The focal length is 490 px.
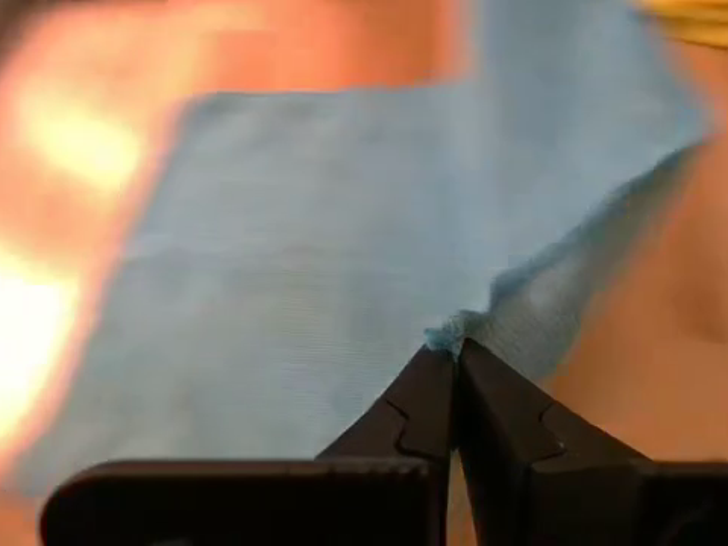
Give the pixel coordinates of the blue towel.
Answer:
(460, 328)

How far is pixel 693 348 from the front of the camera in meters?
0.220

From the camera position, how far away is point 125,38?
46.8cm

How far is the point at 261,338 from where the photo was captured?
0.284 metres

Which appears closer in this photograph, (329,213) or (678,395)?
(678,395)

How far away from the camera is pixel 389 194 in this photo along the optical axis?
31.0 centimetres

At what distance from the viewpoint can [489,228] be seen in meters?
0.278

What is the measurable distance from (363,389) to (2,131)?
1.296 feet

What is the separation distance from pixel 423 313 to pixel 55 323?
0.766 ft

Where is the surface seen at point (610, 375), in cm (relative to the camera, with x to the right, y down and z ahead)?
(11.9, 4.9, 22.5)

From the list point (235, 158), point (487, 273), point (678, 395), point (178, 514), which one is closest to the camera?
point (178, 514)

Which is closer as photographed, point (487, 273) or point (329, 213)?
point (487, 273)

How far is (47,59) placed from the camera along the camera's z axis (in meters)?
0.478

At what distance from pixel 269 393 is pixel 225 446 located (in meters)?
0.034

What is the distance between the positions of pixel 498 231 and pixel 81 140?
33.8cm

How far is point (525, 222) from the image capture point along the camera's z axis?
273 mm

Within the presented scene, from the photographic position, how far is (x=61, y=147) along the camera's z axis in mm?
412

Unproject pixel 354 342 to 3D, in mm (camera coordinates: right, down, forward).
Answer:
(-5, 37, 268)
